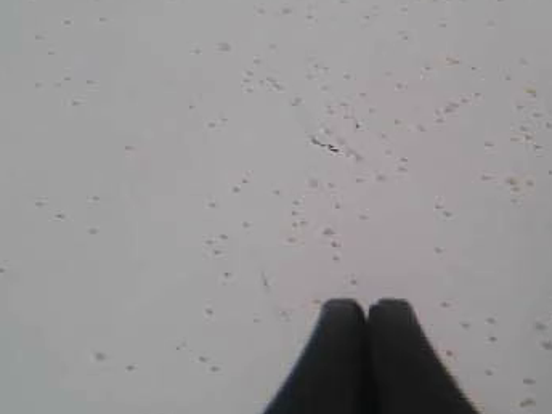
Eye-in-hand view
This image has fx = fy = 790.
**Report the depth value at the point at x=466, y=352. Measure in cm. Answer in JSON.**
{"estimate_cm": 25.4}

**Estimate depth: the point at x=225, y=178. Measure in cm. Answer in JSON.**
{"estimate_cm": 32.1}

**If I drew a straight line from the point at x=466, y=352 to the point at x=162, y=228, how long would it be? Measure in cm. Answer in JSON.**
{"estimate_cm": 12.4}

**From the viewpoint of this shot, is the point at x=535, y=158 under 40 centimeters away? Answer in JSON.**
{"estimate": true}

